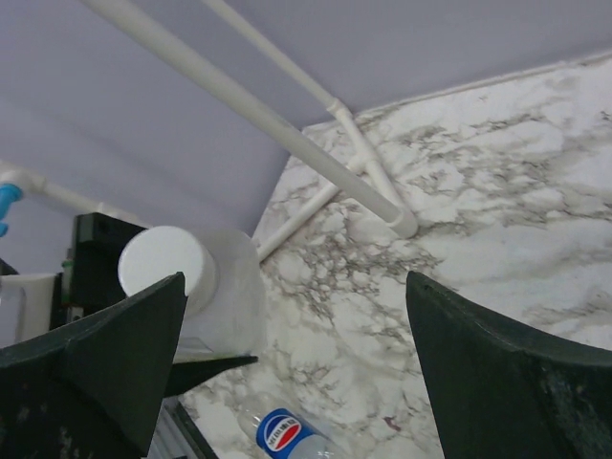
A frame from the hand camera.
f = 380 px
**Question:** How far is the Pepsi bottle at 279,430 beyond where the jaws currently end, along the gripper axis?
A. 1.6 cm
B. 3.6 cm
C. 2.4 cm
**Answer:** B.

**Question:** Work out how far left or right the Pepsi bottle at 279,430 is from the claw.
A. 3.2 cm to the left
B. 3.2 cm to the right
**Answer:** A.

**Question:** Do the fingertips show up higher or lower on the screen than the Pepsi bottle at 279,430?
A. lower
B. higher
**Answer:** B.

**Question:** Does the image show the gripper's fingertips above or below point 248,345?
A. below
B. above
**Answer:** B.

